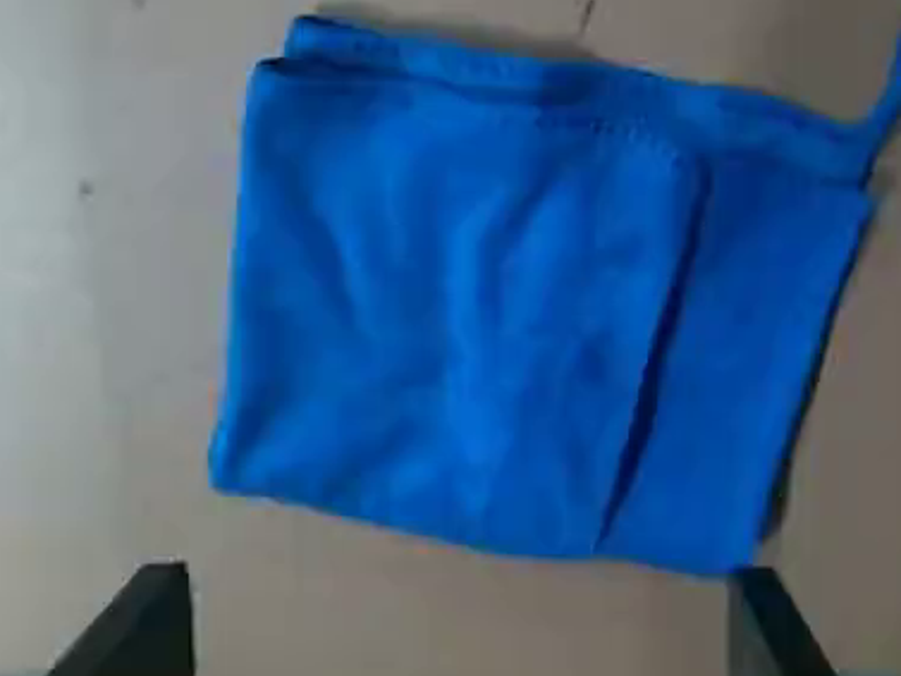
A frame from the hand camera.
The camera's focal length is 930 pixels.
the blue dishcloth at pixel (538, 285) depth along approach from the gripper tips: 10.6 cm
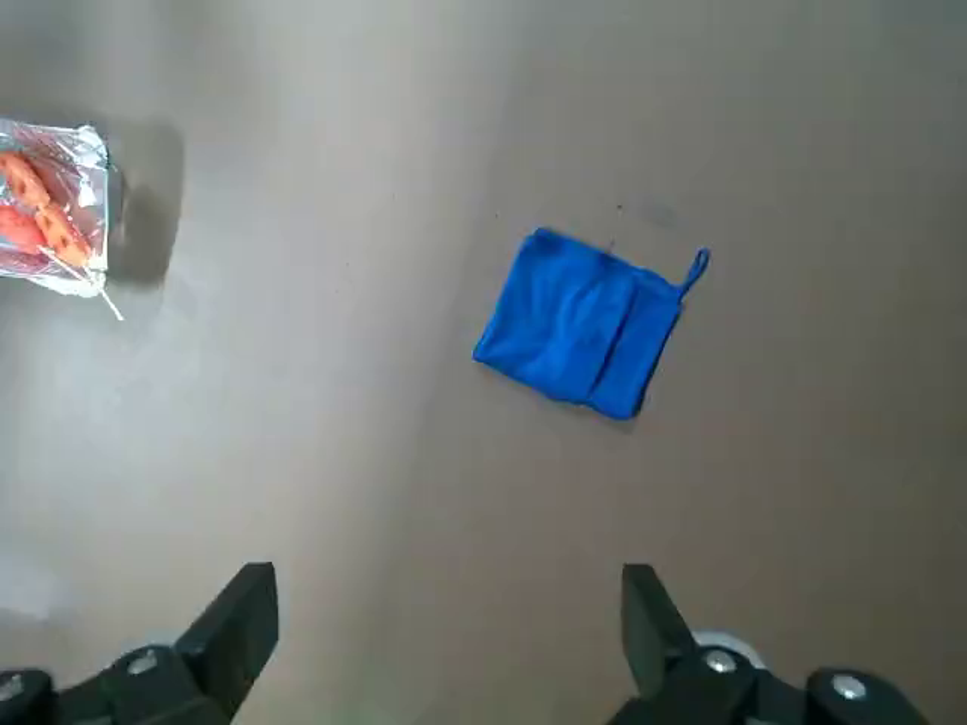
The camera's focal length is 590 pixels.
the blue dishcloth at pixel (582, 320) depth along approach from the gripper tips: 43.2 cm
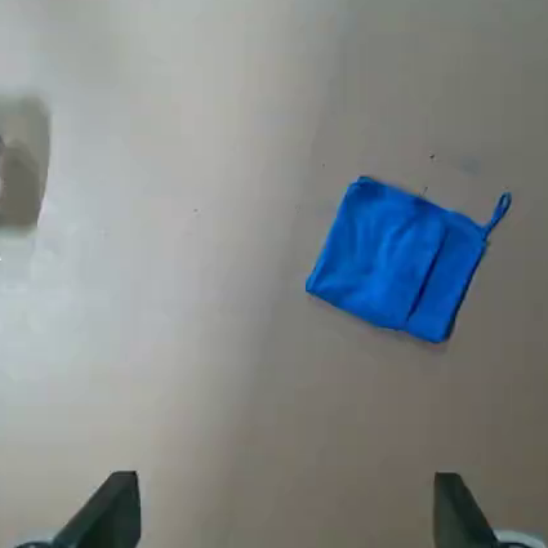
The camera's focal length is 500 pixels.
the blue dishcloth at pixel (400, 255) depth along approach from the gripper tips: 42.0 cm
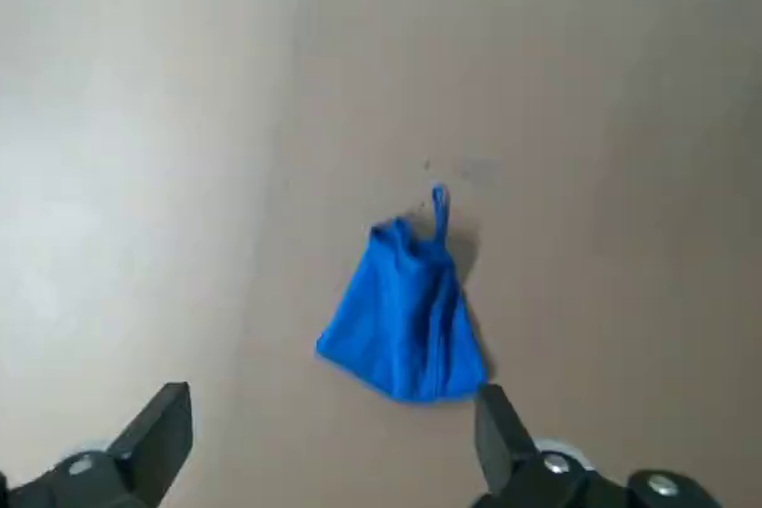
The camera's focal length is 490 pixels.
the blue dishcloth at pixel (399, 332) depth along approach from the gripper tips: 26.0 cm
